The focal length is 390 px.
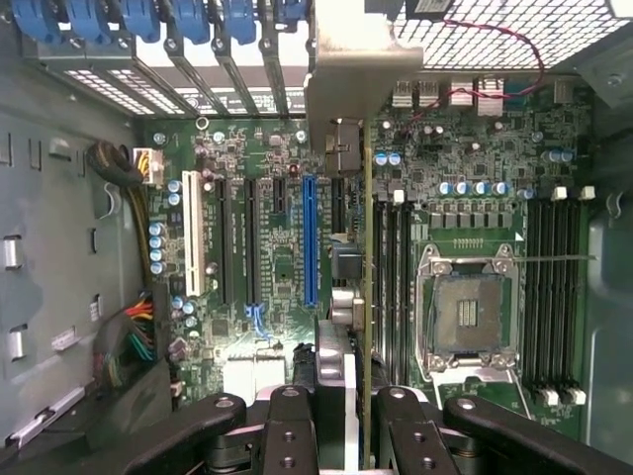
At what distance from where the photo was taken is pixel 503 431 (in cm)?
8.7

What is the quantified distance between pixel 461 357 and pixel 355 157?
22.1cm

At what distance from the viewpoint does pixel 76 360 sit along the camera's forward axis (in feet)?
0.663

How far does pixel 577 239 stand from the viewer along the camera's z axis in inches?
11.09

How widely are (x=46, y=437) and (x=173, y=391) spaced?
118 mm

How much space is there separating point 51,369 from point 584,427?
0.355m

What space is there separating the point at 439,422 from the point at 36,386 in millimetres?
174

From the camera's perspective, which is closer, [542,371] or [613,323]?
[613,323]

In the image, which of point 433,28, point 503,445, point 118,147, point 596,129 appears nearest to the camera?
point 503,445

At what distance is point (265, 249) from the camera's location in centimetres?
28.0

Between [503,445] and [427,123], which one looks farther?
[427,123]

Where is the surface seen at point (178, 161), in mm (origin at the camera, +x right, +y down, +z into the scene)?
(-97, -57, 274)

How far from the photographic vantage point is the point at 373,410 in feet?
0.363

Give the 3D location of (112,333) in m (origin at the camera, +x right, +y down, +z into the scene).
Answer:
(-0.116, 0.052, 0.220)

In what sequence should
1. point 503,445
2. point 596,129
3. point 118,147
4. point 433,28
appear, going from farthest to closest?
1. point 596,129
2. point 118,147
3. point 433,28
4. point 503,445

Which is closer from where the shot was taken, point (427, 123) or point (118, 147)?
point (118, 147)

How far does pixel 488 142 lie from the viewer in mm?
279

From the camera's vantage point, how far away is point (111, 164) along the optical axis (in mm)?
213

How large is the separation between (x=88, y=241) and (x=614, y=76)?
0.305 metres

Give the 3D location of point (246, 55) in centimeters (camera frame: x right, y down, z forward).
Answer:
(-3.0, -8.2, 17.0)

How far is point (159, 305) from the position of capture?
264 mm

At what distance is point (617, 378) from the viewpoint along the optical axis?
0.263 m
